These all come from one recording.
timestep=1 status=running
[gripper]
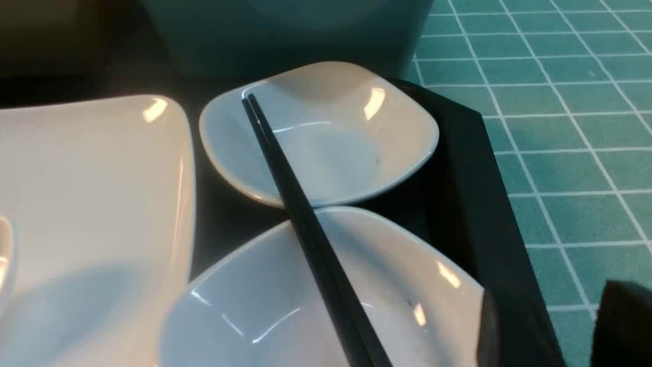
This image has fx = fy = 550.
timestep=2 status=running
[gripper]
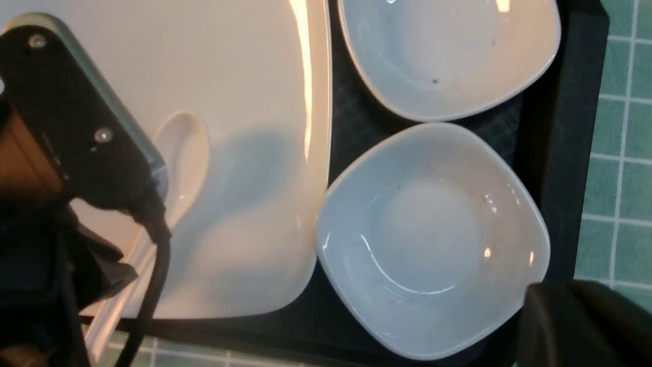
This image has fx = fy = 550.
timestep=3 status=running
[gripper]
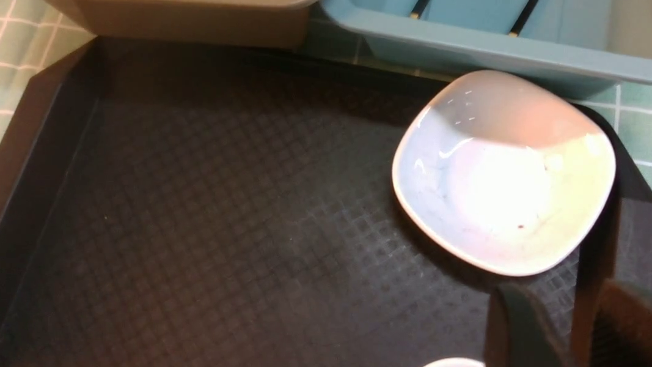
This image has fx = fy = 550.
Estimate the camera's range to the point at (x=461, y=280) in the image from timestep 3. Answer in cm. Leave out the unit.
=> 34.9
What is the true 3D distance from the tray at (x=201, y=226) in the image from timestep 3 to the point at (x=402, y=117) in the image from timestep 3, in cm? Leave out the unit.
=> 15.9
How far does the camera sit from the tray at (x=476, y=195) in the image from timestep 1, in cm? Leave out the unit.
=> 26.6
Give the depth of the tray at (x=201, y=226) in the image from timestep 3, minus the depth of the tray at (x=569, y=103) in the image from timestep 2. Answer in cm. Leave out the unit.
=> 6.3
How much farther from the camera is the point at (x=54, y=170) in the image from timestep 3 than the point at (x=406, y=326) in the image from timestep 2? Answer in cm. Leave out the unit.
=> 6.5
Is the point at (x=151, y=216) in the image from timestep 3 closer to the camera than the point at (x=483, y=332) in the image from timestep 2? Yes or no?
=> no
